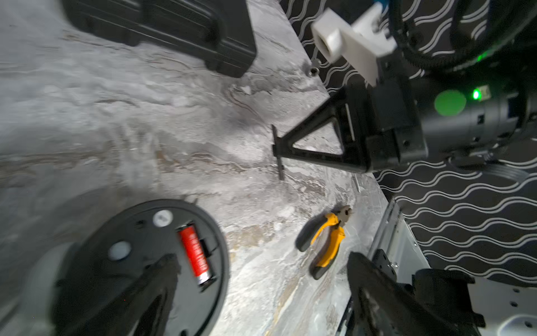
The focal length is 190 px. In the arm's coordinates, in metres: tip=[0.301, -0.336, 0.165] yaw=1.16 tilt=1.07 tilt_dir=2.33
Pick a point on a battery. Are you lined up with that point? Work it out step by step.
Battery: pixel (196, 251)
Going straight down, the gripper lands at: (199, 264)
Offset right in the picture ≈ -0.004 m
Offset up in the picture ≈ 0.009 m
Picture right, in the arm's axes = (cos(yaw), sin(yaw)) = (cos(1.16), sin(1.16)) = (0.399, 0.917)
Picture up, in the arm's axes = (-sin(yaw), cos(yaw)) = (-0.917, 0.399)
Move = offset right × picture right + offset up × picture up = -0.004 × (0.399, 0.917) + 0.009 × (-0.917, 0.399) = (-0.010, 0.000) m
New position = tip + move = (0.301, -0.336) + (-0.010, 0.000) = (0.291, -0.336) m
Length of the move = √((-0.010)² + 0.000²) = 0.010 m
Lined up (within 0.02 m)? 0.010 < 0.02, so yes
